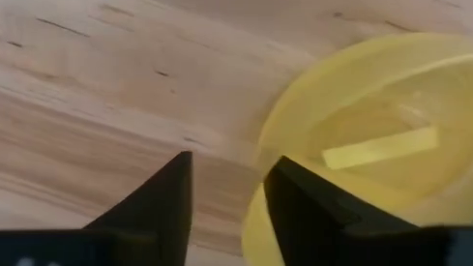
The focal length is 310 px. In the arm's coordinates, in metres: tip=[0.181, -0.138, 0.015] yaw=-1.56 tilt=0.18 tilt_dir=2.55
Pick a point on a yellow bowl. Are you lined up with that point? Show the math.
Yellow bowl: at (386, 120)
Going straight down, the gripper lands at: (232, 120)
Offset right in the picture ≈ 0.062 m
Offset up in the picture ≈ 0.004 m
Picture right, in the arm's axes = (cos(yaw), sin(yaw)) = (cos(-1.56), sin(-1.56)) = (0.011, -1.000)
Picture up, in the arm's axes = (-sin(yaw), cos(yaw)) = (1.000, 0.011)
Move = offset right × picture right + offset up × picture up = 0.062 × (0.011, -1.000) + 0.004 × (1.000, 0.011) = (0.005, -0.062) m
Target = tip + move = (0.181, -0.138) + (0.005, -0.062) = (0.186, -0.200) m
Distance to move = √(0.005² + (-0.062)²) = 0.062 m
Lined up (within 0.02 m)? 0.062 ≥ 0.02, so no
